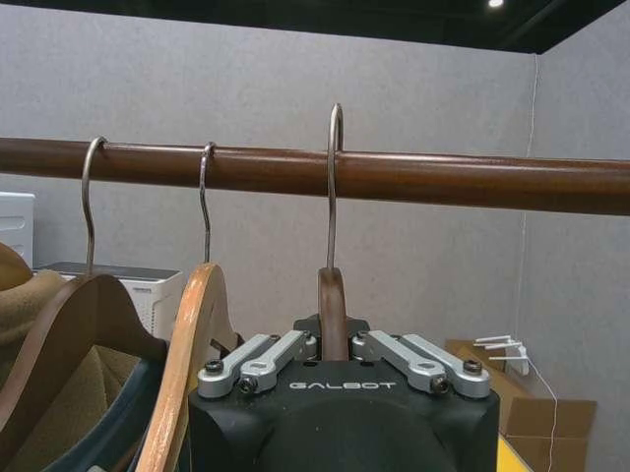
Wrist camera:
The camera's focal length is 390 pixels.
[request] So how far away from us is the spot at (47, 319) in this picture?
[reply] 8.2 inches
[request] Which is the more faraway one, the spot at (98, 454) or the spot at (427, 187)?
[reply] the spot at (98, 454)
[request] With the spot at (565, 200) as zero, what's the depth of the spot at (72, 361)?
[reply] 2.0 inches
